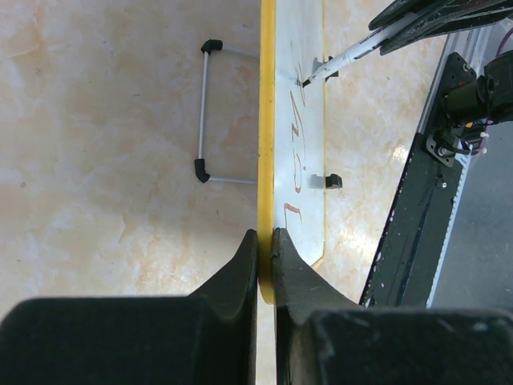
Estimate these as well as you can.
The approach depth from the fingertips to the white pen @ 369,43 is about 136mm.
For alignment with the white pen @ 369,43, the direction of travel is right.
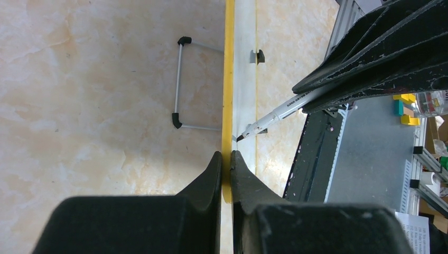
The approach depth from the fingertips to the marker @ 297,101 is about 39mm.
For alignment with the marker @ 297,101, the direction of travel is right.
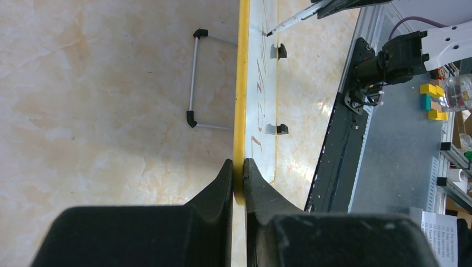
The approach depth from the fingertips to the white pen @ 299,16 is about 177mm.
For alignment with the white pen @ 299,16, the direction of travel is right.
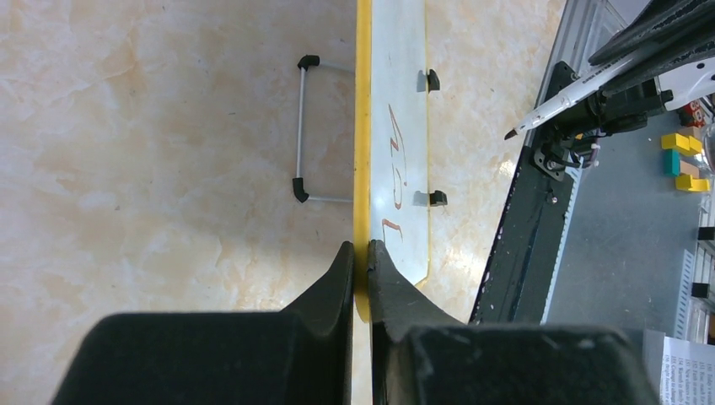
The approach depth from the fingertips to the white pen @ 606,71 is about 86mm.
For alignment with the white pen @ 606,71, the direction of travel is right.
